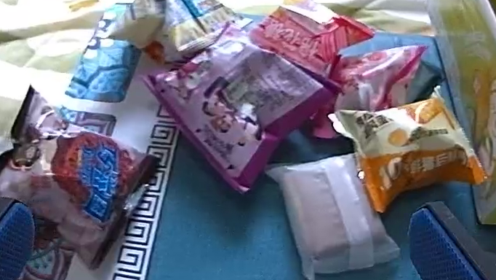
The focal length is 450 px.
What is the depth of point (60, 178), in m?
0.301
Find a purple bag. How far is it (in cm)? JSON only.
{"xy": [238, 100], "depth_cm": 37.3}
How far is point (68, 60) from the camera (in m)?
0.760
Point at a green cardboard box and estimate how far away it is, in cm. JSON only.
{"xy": [493, 97], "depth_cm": 31.9}
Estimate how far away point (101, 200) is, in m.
0.318
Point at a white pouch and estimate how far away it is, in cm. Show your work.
Pixel: (329, 224)
Edge pixels: (290, 229), (368, 201)
Apparent span = sqrt((368 - 290)^2 + (229 - 201)^2) = 83 px
Real span ≈ 6.3 cm
Distance = focal length * real span / apparent span = 450 * 6.3 / 83 = 34.2 cm
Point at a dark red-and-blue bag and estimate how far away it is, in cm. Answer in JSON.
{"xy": [71, 173], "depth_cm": 30.4}
